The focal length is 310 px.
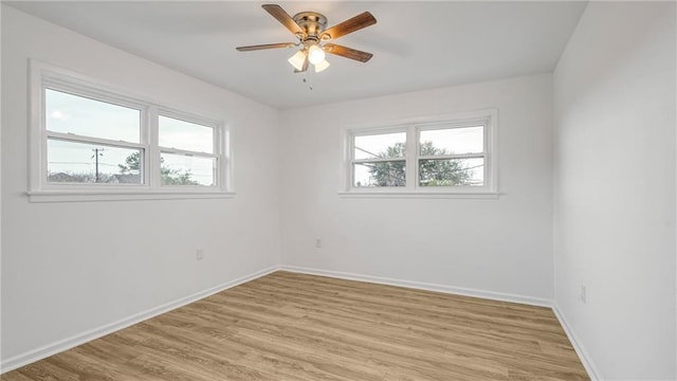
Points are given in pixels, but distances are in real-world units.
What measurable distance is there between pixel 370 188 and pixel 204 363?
109 inches

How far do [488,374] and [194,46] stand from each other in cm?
334

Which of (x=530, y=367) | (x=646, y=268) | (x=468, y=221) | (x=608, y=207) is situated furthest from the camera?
(x=468, y=221)

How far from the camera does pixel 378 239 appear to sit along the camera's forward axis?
4062 mm

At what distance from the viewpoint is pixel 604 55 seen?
1797 millimetres

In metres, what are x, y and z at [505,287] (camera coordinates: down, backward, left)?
(1.07, -3.42, -1.84)

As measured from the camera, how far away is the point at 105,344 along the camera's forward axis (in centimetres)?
242

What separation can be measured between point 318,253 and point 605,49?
12.0 feet

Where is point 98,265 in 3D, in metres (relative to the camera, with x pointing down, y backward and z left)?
(0.62, -2.57, 1.99)

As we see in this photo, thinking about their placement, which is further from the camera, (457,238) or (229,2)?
(457,238)

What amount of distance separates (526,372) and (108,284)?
129 inches

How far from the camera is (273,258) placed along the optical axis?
463 cm

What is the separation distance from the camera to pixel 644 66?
4.45 feet

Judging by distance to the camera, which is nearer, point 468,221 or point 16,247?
point 16,247

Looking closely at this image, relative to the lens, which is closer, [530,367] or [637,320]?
[637,320]

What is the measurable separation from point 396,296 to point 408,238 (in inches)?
29.1

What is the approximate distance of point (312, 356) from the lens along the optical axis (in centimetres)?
224

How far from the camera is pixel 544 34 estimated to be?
2.43 m

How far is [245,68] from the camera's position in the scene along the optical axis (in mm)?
3123

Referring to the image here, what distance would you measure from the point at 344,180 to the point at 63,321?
3130 millimetres

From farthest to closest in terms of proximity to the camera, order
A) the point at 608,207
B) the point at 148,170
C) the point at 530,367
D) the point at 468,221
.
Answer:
the point at 468,221 > the point at 148,170 > the point at 530,367 > the point at 608,207

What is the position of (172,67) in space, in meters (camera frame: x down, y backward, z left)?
(-1.23, -3.11, 1.66)

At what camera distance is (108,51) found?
2633mm
